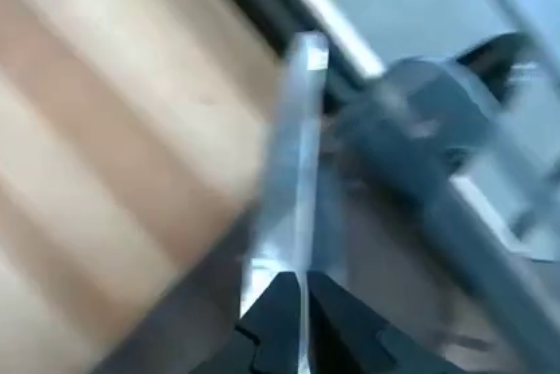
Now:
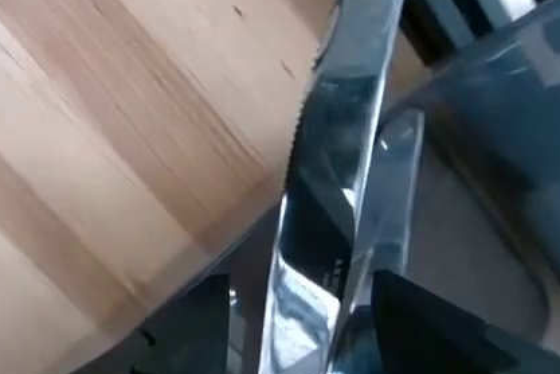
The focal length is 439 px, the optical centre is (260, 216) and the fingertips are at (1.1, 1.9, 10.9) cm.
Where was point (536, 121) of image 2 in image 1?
[413, 156]
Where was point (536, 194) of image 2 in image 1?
[423, 213]
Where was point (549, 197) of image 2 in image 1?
[432, 213]
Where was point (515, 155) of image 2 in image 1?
[404, 183]
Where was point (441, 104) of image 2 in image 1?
[346, 147]
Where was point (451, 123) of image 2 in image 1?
[355, 165]
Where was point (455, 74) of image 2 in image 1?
[353, 124]
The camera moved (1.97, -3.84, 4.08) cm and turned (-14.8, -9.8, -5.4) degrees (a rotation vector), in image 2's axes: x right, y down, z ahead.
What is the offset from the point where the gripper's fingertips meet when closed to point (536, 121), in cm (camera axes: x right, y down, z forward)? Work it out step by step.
In image 1: (413, 156)
Lens distortion: small
Without the rotation = (413, 156) rotated by (14.8, 9.8, 5.4) degrees = (531, 44)
Shift in y = 44 − 121 = -77 px
Pixels from centre = 44 − 216 = -172 px
Depth = (focal length × move down − pixels from centre × move ahead) / shift = (439 × (-3.84) − (-172) × 4.08) / (-77) = (-1685.76 − (-701.76)) / (-77) = -984 / (-77) = 12.8 cm
Right of the camera = (x − centre x) × depth / focal length = (536 − 260) × 12.8 / 439 = 8.0 cm
Down from the camera = (y − centre y) × depth / focal length = (121 − 216) × 12.8 / 439 = -2.8 cm
Offset = (right, down, depth) − fingertips = (8.0, -2.8, 12.8) − (1.1, 1.9, 10.9) = (6.9, -4.7, 1.9) cm
If I closed now, would that point be between the fingertips? no
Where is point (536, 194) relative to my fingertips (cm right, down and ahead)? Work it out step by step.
In image 1: (423, 213)
Lens distortion: small
Without the rotation = (423, 213) rotated by (14.8, 9.8, 5.4) degrees = (528, 113)
Shift in y = 113 − 194 = -81 px
Pixels from centre = 113 − 216 = -103 px
Depth = (focal length × move down − pixels from centre × move ahead) / shift = (439 × (-3.84) − (-103) × 4.08) / (-81) = (-1685.76 − (-420.24)) / (-81) = -1265.52 / (-81) = 15.6 cm
Right of the camera = (x − centre x) × depth / focal length = (536 − 260) × 15.6 / 439 = 9.8 cm
Down from the camera = (y − centre y) × depth / focal length = (194 − 216) × 15.6 / 439 = -0.8 cm
Offset = (right, down, depth) − fingertips = (9.8, -0.8, 15.6) − (1.1, 1.9, 10.9) = (8.7, -2.7, 4.7) cm
If I closed now, would that point be between the fingertips? no
